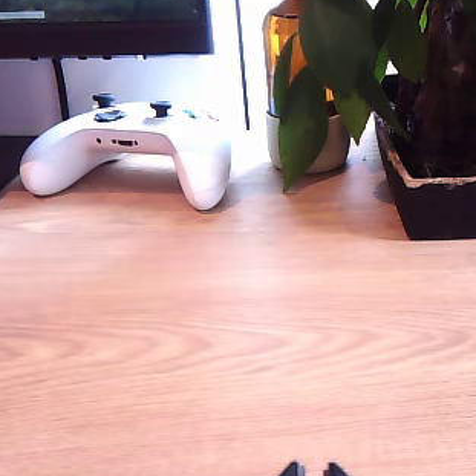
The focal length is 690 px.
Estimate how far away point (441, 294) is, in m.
0.391
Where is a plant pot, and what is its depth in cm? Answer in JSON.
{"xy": [470, 207], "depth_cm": 42.7}
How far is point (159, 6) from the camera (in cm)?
40.2
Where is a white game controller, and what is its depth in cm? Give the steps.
Location: (100, 135)
Edges: (35, 141), (230, 159)
Apparent size = sqrt((230 - 35)^2 + (159 - 141)^2) = 196 px
Physical size ≈ 14.9 cm
Distance from the camera = focal length * physical size / apparent size = 690 * 14.9 / 196 = 52.5 cm
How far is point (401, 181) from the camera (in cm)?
43.2
